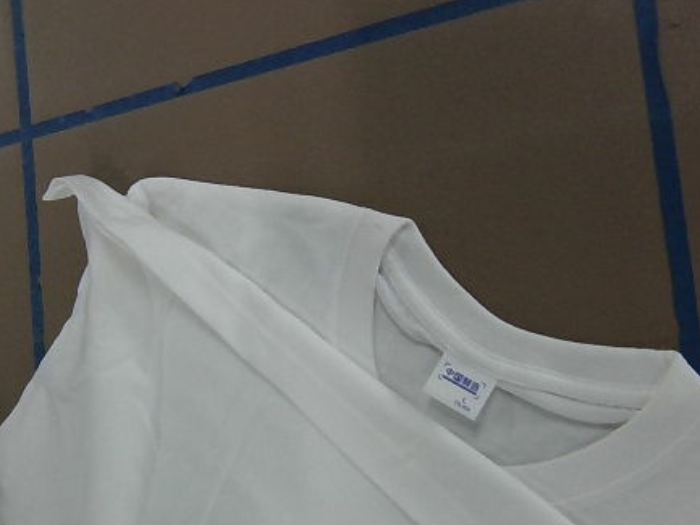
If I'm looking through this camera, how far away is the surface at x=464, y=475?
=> 375 mm.
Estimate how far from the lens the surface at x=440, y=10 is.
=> 408 mm.
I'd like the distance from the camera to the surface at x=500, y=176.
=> 388 mm.
